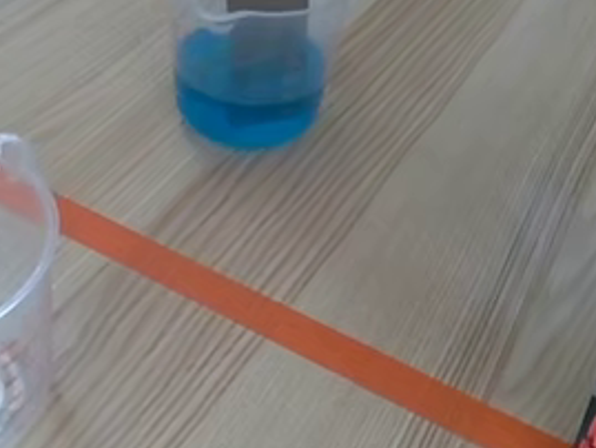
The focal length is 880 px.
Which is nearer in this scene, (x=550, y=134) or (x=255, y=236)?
(x=255, y=236)

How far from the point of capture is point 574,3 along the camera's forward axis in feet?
1.953

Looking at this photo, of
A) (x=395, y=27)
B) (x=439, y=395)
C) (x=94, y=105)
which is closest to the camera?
(x=439, y=395)

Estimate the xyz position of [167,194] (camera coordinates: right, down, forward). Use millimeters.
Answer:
(-63, -14, 413)

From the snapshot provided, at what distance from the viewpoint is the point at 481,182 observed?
1.463 ft

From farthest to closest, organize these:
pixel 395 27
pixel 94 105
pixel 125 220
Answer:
pixel 395 27
pixel 94 105
pixel 125 220

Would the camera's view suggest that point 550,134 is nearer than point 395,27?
Yes

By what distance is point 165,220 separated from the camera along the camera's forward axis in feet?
1.314

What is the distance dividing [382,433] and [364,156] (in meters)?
0.166

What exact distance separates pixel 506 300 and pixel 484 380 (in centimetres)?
4.7

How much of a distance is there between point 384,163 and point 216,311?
0.134 m

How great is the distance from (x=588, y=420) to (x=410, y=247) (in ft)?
0.348

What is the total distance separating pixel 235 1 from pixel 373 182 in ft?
0.366

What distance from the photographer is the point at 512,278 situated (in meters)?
0.399

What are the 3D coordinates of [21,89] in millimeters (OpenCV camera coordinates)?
(-150, -73, 461)

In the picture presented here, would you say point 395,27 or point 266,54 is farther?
point 395,27

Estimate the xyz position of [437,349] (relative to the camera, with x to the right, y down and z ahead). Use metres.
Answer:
(0.056, 0.051, 0.364)

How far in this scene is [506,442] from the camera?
0.335m

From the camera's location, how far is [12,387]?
11.83 inches

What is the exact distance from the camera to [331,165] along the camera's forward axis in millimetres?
443

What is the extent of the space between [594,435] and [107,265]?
0.204m

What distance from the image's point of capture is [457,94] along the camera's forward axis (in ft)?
1.650

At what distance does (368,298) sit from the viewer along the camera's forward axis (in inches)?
14.97
